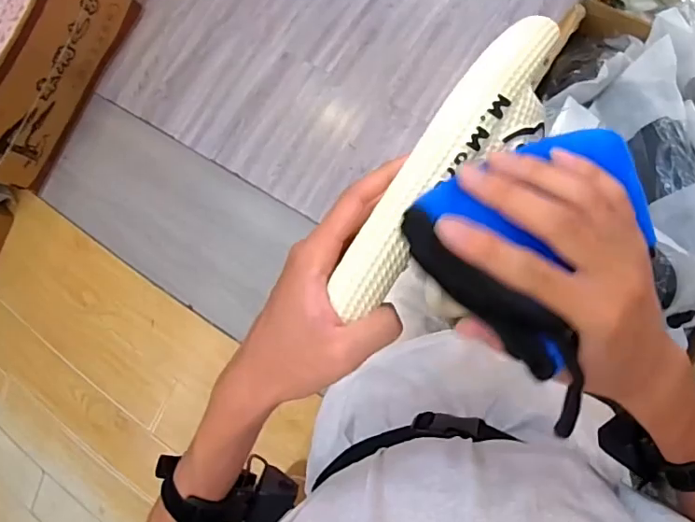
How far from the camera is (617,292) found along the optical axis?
0.255 metres

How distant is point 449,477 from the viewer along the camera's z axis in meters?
0.346

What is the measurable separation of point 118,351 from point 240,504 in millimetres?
1467

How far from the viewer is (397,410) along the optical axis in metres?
0.499

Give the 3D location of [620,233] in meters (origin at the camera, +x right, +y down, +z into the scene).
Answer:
(0.139, -0.016, 0.270)

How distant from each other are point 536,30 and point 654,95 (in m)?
0.509

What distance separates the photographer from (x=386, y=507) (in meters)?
0.331

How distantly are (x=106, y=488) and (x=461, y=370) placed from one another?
1577 millimetres

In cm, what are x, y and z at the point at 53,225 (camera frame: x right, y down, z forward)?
(-103.9, -13.8, 183.0)

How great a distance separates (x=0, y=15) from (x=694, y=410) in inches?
74.82

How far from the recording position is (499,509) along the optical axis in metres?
0.305

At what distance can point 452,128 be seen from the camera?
298 mm

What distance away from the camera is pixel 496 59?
29.2 cm

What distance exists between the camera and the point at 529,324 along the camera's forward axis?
10.55 inches

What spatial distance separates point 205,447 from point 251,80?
5.177 ft

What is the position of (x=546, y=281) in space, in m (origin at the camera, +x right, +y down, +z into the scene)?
(0.094, 0.009, 0.260)

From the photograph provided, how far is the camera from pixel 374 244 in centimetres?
31.7

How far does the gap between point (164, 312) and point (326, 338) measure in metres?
1.451
